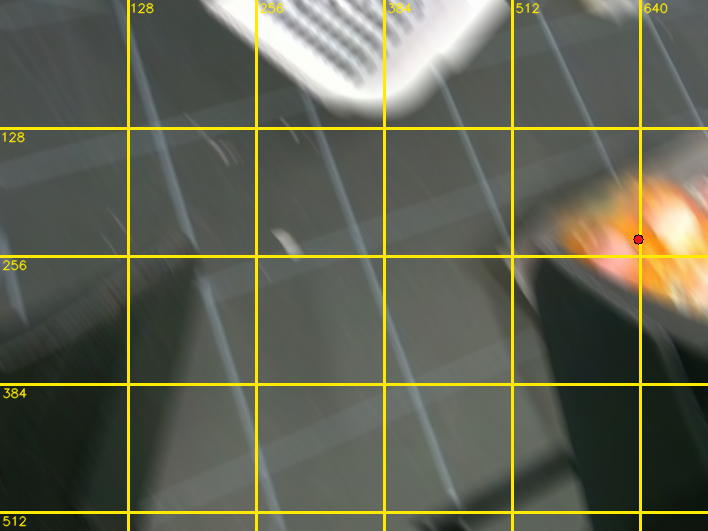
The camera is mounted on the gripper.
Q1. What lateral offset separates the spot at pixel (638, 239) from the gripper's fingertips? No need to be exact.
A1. Right by 0.15 m

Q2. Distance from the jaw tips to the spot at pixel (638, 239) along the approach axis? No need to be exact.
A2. 0.10 m

